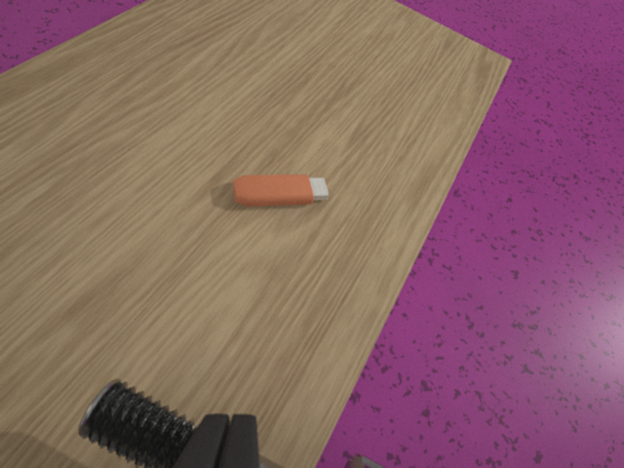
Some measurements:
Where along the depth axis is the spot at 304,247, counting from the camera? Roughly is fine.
22 centimeters

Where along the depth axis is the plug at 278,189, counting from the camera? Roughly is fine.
23 centimeters

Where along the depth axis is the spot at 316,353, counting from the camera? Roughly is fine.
19 centimeters

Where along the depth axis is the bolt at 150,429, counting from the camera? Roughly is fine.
13 centimeters

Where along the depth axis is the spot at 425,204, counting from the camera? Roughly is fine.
26 centimeters

